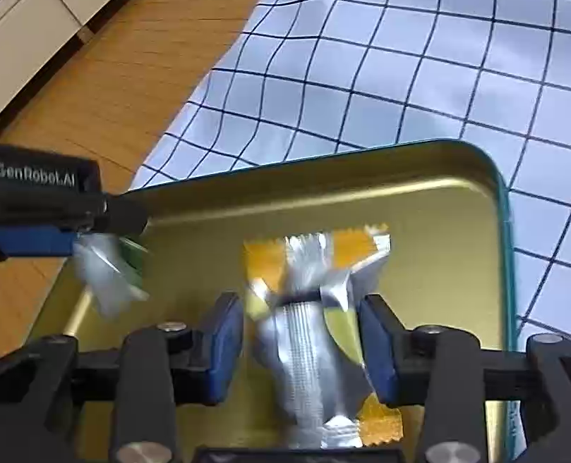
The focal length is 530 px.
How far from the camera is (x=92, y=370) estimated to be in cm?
8.9

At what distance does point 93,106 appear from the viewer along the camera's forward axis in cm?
133.8

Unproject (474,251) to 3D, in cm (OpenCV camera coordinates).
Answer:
(10.0, 1.2, 26.9)

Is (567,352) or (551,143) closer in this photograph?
(567,352)

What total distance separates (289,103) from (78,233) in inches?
8.80

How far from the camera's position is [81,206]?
0.181 m

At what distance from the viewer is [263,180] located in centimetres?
34.7

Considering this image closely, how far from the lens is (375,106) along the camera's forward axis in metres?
0.335

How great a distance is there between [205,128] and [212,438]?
269 millimetres

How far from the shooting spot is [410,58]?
1.070 feet

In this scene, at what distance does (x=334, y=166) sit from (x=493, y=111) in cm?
10.4

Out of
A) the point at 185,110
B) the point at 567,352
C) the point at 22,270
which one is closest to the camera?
the point at 567,352

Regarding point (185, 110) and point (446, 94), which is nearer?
point (446, 94)

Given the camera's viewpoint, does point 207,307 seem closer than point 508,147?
No

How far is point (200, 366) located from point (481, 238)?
0.700 feet

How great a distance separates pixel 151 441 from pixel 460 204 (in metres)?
0.258

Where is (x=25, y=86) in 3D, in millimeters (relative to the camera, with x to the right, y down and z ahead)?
(-987, -526, 1765)

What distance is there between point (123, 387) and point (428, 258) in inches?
9.06

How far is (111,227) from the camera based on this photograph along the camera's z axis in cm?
20.7

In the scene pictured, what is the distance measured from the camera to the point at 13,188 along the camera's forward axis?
0.503 ft

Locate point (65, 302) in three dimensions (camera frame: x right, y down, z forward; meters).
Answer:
(-0.163, 0.056, 0.368)

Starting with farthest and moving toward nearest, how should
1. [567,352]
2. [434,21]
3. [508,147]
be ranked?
[434,21] > [508,147] > [567,352]

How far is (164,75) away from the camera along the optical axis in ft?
4.086
